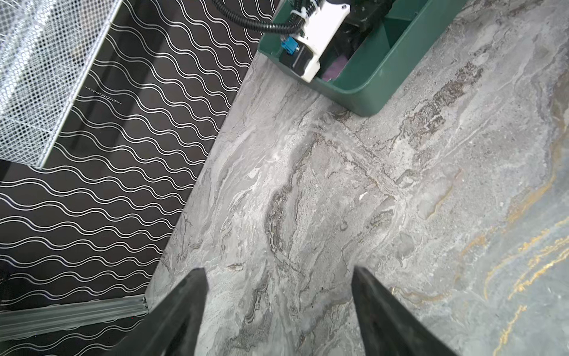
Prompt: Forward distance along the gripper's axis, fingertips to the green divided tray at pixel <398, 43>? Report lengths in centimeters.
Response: 21.6 centimeters

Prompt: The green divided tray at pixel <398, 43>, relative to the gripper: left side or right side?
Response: Right

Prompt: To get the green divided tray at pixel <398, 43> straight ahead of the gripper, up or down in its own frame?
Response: Up

